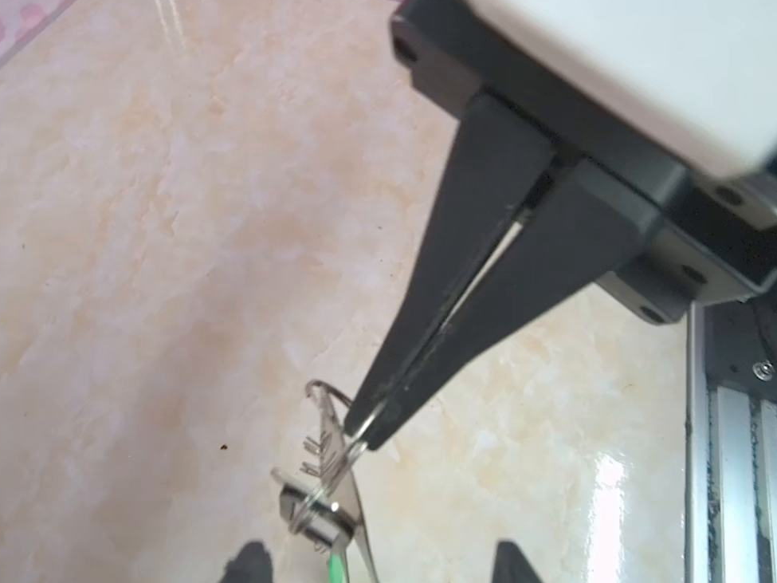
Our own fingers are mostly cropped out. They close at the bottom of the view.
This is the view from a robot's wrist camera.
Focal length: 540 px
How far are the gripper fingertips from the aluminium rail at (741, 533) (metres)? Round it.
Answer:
0.36 meters
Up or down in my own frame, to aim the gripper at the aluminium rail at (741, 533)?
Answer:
down
